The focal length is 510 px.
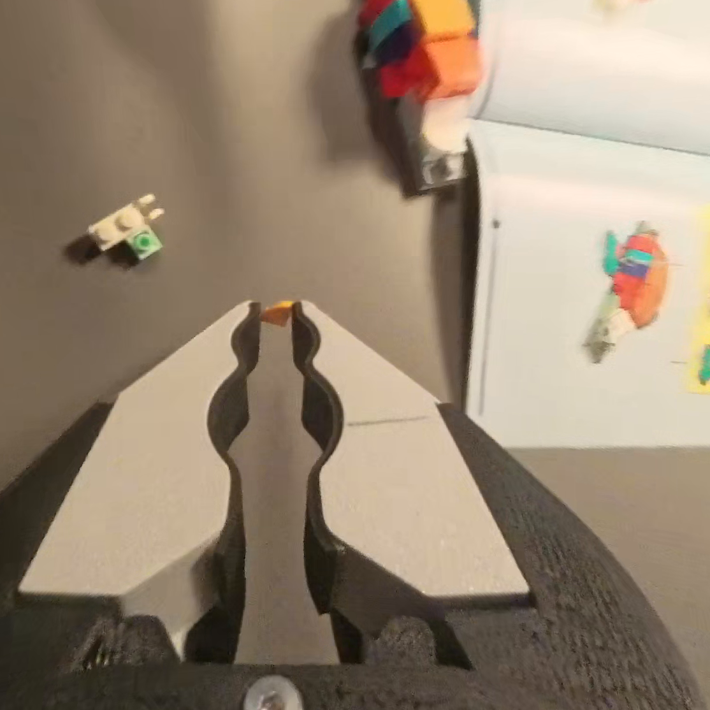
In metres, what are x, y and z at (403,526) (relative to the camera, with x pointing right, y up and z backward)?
(0.006, -0.024, -0.075)

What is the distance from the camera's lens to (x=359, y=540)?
0.072 meters

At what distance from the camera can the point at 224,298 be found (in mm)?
165

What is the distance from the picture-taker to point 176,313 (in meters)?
0.159

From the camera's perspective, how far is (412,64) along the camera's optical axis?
6.81 inches

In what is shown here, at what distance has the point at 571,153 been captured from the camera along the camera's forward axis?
0.212 meters

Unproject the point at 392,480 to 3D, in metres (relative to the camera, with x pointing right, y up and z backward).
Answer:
(0.005, -0.020, -0.082)

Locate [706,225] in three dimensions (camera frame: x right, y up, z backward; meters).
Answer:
(0.130, 0.050, -0.220)

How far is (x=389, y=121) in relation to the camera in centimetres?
19.1

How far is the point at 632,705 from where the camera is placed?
5.9 cm

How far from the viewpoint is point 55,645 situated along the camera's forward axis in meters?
0.054

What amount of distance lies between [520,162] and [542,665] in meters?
0.176

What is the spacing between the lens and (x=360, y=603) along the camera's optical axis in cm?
7.2
